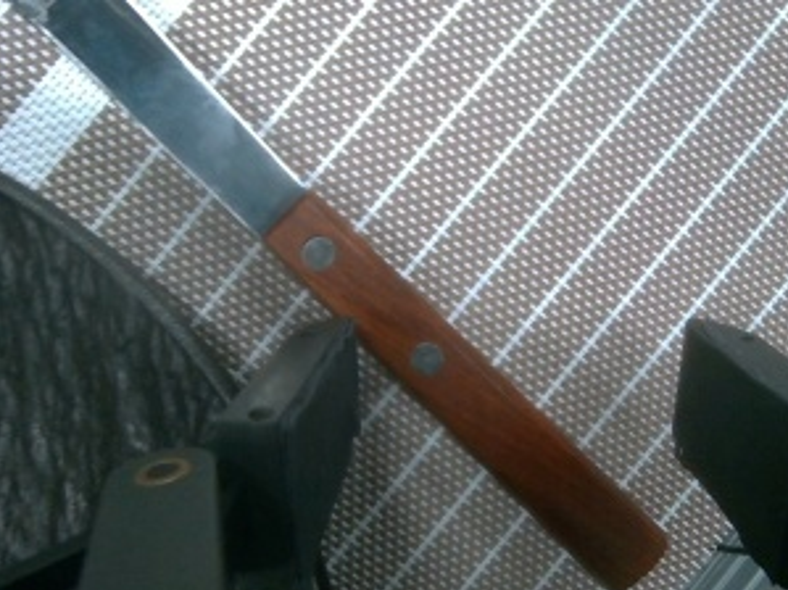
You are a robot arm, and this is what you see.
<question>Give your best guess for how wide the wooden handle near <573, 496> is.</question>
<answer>0.6 inches</answer>
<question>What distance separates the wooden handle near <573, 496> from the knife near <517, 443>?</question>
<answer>0.6 inches</answer>
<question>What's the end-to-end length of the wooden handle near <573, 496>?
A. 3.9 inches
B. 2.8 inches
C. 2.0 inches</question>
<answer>A.</answer>
